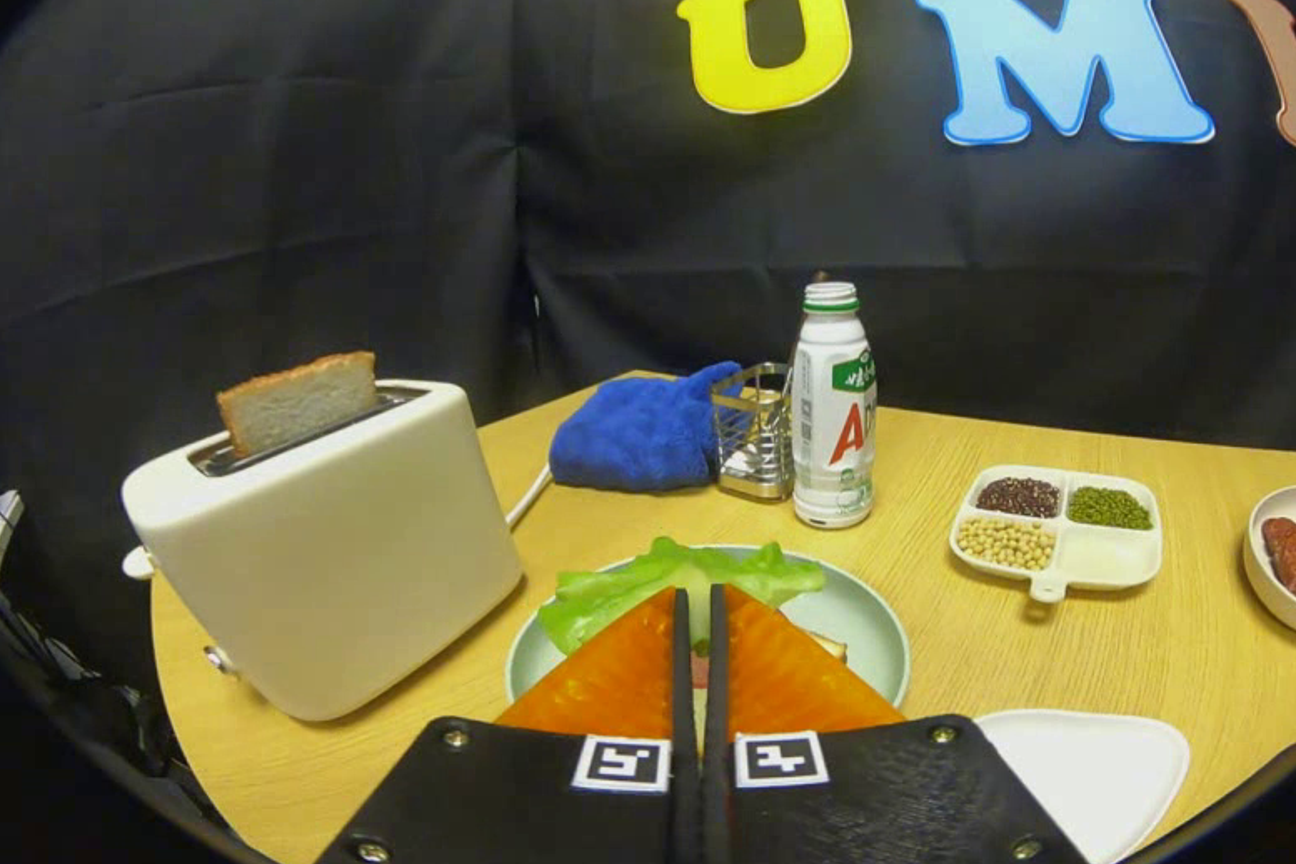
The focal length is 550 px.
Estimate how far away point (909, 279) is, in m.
0.660
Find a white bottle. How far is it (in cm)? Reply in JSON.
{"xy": [836, 409], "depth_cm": 37.4}
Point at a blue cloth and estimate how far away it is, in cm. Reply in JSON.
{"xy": [641, 431], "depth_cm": 50.6}
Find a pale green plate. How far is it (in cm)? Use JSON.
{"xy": [874, 637], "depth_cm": 24.9}
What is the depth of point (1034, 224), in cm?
54.1
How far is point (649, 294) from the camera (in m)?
0.927
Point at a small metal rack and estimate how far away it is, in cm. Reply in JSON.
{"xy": [758, 431], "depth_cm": 47.6}
